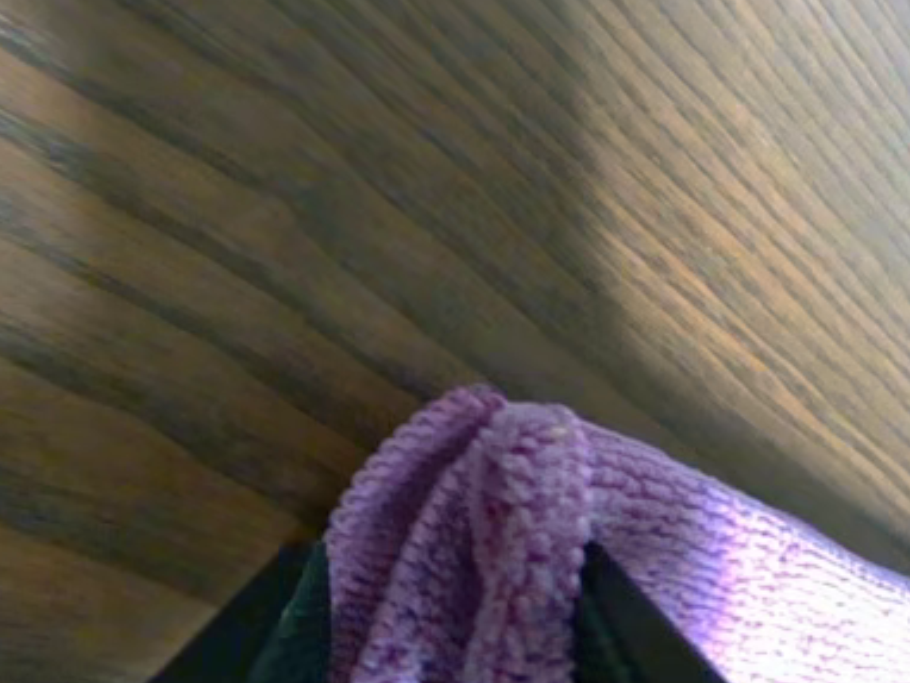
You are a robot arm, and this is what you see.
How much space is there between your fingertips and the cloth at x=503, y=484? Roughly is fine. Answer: 2 centimeters
